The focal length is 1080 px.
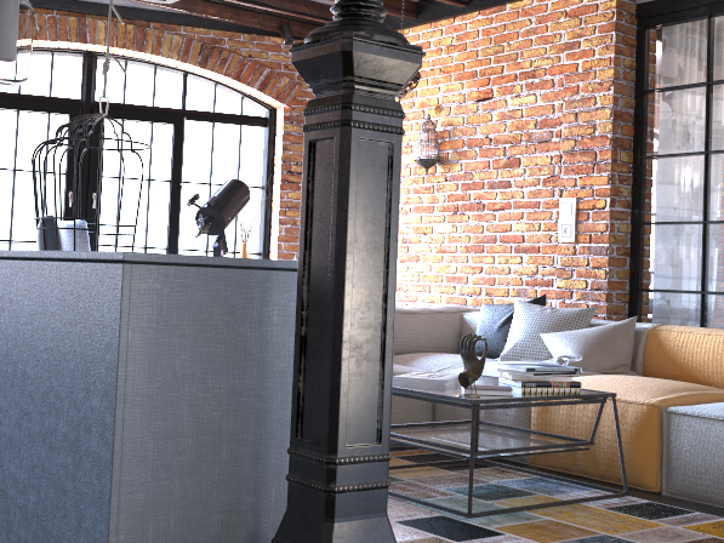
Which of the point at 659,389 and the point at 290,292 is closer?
the point at 290,292

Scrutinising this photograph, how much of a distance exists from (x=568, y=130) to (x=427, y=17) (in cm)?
152

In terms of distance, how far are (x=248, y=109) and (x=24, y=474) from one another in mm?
44048

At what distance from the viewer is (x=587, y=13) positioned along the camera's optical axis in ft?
20.2

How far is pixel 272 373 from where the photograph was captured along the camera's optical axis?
7.62 feet

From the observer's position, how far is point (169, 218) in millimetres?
8218

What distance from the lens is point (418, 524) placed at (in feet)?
11.8

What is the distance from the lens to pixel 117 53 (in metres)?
7.98

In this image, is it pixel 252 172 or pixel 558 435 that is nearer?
pixel 558 435

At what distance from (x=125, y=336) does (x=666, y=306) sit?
436 centimetres

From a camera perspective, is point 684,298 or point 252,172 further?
point 252,172

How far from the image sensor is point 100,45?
25.4 feet

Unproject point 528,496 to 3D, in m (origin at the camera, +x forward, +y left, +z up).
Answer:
(4.13, -0.63, -0.85)

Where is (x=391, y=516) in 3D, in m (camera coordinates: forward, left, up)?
(3.68, -0.10, -0.83)

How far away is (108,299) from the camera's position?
2.15 metres

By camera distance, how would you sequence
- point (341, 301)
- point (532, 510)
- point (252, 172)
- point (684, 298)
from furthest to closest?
1. point (252, 172)
2. point (684, 298)
3. point (532, 510)
4. point (341, 301)

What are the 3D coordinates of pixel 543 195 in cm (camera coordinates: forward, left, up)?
(638, -108, 45)

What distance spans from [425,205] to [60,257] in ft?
16.4

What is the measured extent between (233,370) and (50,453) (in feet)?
1.49

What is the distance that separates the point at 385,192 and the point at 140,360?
1.92 feet

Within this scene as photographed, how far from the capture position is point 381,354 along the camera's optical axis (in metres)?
2.10

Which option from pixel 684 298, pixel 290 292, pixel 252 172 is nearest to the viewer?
pixel 290 292

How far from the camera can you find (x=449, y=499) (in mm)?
4002
